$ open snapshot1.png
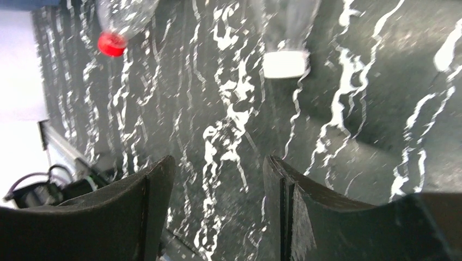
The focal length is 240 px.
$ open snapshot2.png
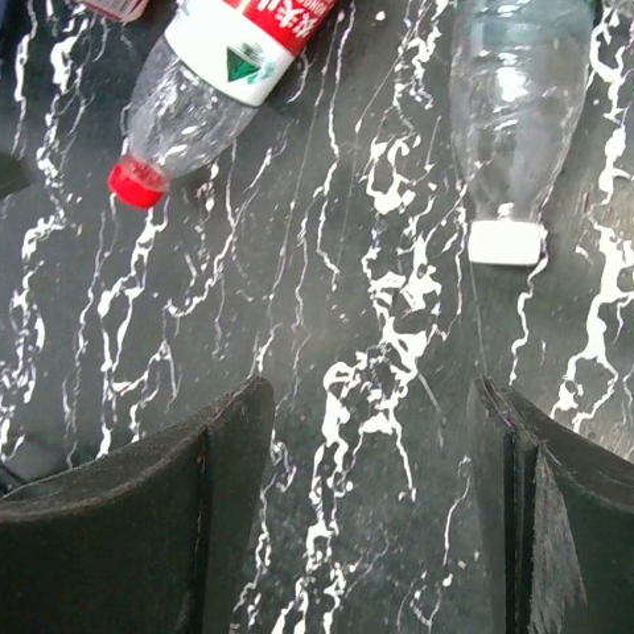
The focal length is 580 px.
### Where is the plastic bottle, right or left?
right

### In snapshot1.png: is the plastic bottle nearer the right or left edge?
left

